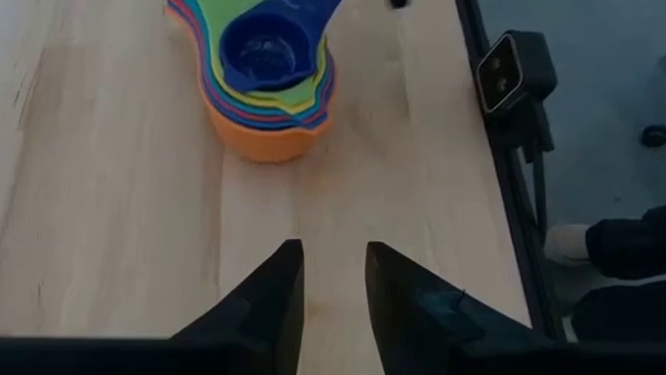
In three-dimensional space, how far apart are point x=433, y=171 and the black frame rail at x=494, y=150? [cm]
5cm

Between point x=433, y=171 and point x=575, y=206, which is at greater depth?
point x=575, y=206

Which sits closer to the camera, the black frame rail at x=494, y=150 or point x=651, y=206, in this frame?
the black frame rail at x=494, y=150

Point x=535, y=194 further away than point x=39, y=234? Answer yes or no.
yes

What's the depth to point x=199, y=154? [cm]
29cm

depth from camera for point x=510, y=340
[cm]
6cm

